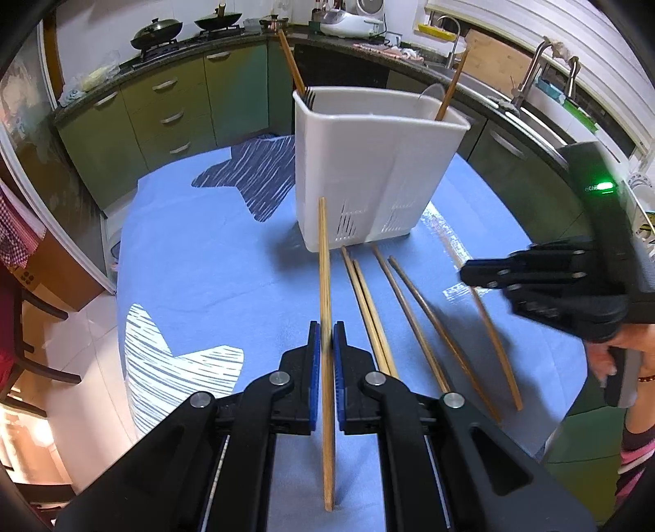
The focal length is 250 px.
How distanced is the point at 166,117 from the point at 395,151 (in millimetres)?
1453

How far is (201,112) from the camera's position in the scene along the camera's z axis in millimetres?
1138

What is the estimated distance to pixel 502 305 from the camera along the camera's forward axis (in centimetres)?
25.9

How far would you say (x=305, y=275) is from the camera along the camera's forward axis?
25.7cm

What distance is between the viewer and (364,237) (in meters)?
0.27

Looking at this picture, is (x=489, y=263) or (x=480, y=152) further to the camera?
(x=480, y=152)

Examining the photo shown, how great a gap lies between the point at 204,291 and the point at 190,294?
0.056 ft

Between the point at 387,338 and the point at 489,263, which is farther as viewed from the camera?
the point at 387,338

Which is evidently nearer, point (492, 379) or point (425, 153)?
point (425, 153)

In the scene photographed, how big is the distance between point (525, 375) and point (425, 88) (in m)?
0.86

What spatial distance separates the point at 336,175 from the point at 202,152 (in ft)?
5.20

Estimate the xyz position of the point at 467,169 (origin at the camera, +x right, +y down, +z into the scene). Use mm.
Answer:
(277, -192, 408)

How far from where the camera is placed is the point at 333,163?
168mm

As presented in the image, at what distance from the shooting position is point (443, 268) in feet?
0.91

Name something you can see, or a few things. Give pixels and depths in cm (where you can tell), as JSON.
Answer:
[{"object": "blue tablecloth", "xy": [197, 262], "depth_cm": 25.3}, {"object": "sink tap", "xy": [532, 69]}, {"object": "light wooden chopstick", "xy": [324, 266]}, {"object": "white plastic utensil holder", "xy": [368, 163], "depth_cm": 17.7}, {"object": "dark chair", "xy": [18, 334]}]

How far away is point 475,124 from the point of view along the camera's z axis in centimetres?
58.8

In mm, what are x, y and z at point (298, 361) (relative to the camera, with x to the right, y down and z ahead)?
(-11, 36, 93)

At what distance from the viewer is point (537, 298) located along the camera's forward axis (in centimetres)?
10.8
